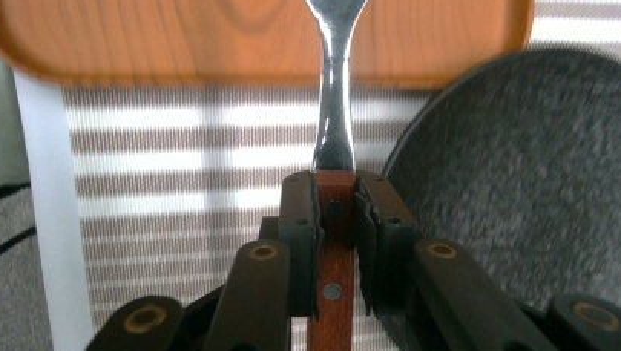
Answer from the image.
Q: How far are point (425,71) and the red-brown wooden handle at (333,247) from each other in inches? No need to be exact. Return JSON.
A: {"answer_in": 5}
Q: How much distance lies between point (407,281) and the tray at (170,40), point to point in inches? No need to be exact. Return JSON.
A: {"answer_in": 6}
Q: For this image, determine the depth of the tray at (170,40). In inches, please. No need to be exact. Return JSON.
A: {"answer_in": 6}
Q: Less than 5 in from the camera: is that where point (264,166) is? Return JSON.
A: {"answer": false}
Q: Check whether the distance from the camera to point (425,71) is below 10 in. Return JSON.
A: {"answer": true}
